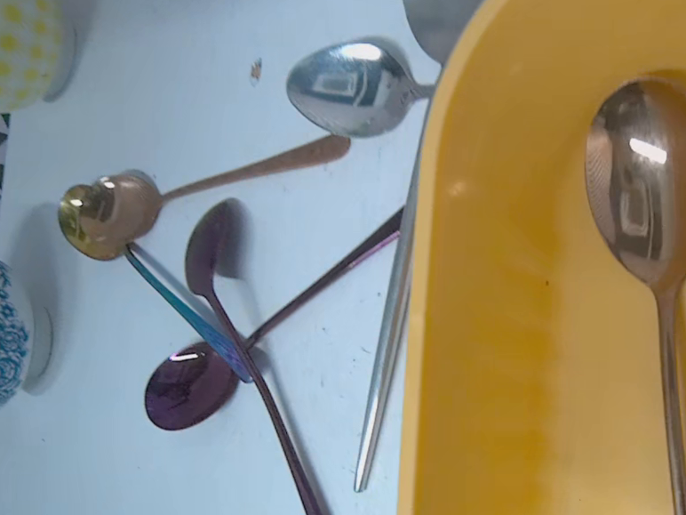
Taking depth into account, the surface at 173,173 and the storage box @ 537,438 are 0.275 metres apart.
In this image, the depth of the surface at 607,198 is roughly 0.160 metres.
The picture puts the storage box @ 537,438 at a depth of 0.175 metres.
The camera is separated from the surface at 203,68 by 0.377 metres.
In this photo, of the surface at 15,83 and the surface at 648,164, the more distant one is the surface at 15,83.
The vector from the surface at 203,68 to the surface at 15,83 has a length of 0.166 metres.
